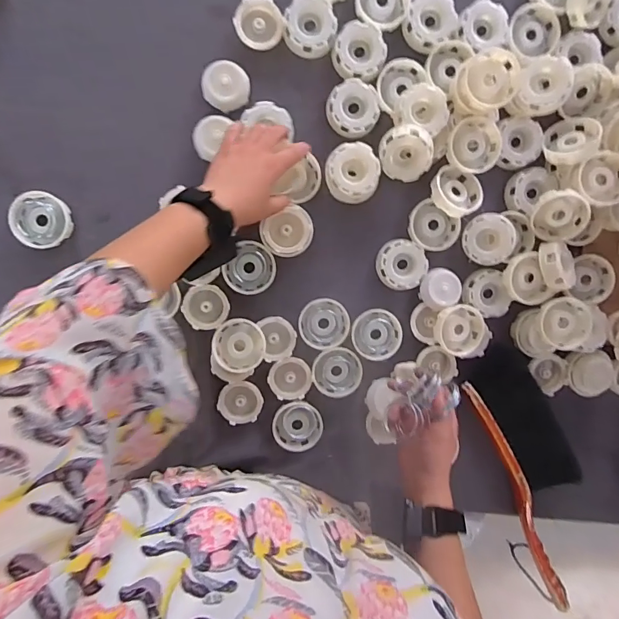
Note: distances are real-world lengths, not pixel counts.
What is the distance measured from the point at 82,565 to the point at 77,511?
0.035 meters

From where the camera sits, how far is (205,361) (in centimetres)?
54.5

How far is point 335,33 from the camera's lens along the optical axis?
20.32 inches

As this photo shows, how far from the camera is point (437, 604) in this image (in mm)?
287

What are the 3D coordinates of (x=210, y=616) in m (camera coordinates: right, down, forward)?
(-0.050, 0.154, 0.216)

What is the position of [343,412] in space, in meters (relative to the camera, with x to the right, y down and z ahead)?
(0.045, 0.136, 0.566)

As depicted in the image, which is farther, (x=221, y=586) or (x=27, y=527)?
(x=221, y=586)

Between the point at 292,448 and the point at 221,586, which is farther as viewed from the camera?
the point at 292,448

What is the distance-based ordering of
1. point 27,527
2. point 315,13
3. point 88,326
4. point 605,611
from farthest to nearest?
point 605,611
point 315,13
point 88,326
point 27,527

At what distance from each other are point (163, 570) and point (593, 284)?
61.6 centimetres

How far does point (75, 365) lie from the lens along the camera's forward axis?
0.296 m

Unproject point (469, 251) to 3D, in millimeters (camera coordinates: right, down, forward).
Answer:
(207, -75, 556)

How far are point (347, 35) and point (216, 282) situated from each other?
33.7 cm

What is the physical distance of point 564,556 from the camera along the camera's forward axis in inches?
55.72

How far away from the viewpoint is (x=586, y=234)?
57.7 centimetres

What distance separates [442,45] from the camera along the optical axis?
53.1 cm

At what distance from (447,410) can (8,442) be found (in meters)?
0.370

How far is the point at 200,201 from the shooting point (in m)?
0.399

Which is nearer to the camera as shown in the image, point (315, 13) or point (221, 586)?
point (221, 586)

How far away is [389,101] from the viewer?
53.7 cm

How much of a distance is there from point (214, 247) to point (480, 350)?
369 mm

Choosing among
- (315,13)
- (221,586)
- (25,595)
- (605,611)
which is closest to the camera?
(25,595)

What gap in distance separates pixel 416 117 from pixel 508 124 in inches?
4.67
